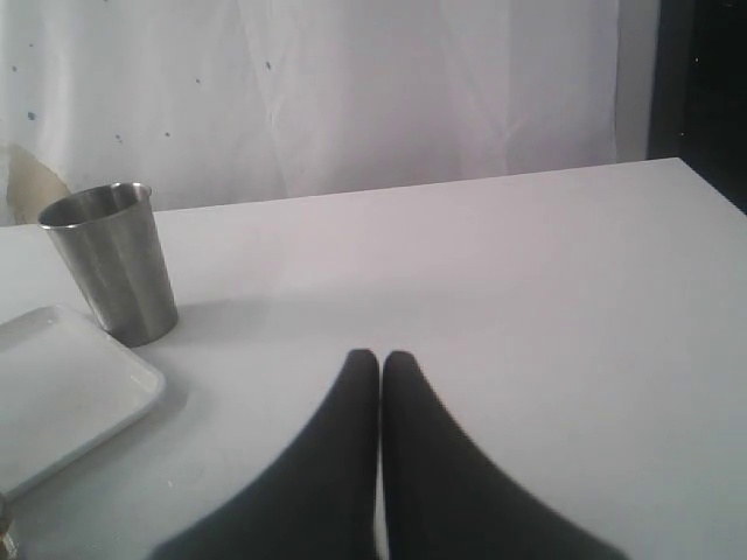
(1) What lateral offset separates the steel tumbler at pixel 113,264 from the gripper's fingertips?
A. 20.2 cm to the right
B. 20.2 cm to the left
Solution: B
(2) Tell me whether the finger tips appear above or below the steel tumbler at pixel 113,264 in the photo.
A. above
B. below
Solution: B
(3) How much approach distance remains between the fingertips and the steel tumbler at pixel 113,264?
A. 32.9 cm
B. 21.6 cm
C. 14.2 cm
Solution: A
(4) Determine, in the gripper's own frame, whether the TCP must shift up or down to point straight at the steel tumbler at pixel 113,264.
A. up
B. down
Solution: B
